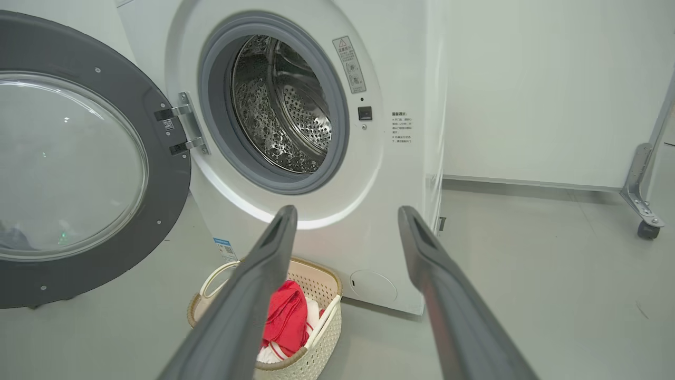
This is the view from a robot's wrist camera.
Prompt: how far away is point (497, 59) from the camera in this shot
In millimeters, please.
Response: Close to 777 millimeters.

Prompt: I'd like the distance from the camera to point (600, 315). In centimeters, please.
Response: 53.8 centimeters from the camera.

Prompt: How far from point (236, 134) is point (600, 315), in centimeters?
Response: It's about 90.6 centimeters.

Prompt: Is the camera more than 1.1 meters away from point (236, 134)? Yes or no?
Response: no

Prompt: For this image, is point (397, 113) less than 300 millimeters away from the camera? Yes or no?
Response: no

